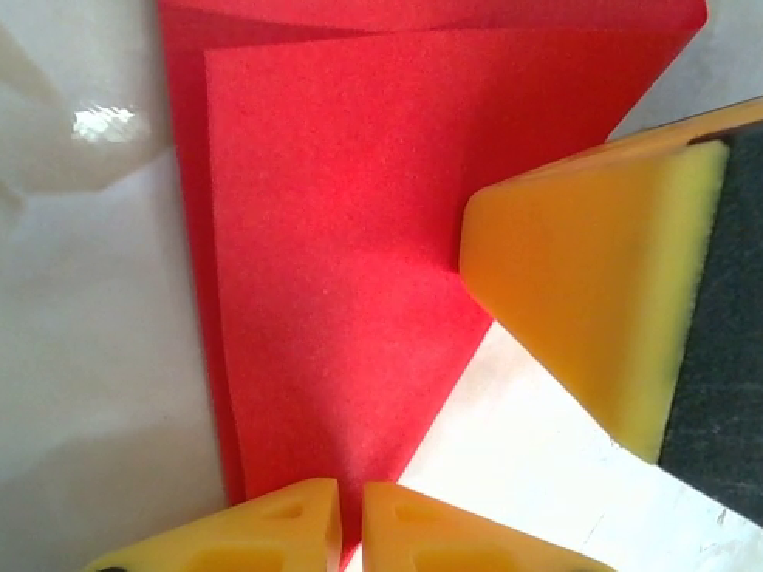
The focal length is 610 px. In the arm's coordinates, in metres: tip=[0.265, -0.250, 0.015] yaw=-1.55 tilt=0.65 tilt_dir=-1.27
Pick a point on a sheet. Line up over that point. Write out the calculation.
Sheet: at (372, 189)
Where the gripper would land: (343, 501)
Gap right in the image ≈ 0.004 m
Gap up in the image ≈ 0.049 m
Image right, in the arm's axes = (cos(yaw), sin(yaw)) = (cos(-1.55), sin(-1.55)) = (0.021, -1.000)
Image up, in the arm's axes = (-sin(yaw), cos(yaw)) = (1.000, 0.021)
Move = gap right * image right + gap up * image up = 0.004 * (0.021, -1.000) + 0.049 * (1.000, 0.021) = (0.049, -0.003) m
Target = tip + move = (0.265, -0.250) + (0.049, -0.003) = (0.314, -0.253) m
Length of the move = sqrt(0.049^2 + (-0.003)^2) = 0.049 m
Already lined up (within 0.02 m)? 0.049 >= 0.02, so no
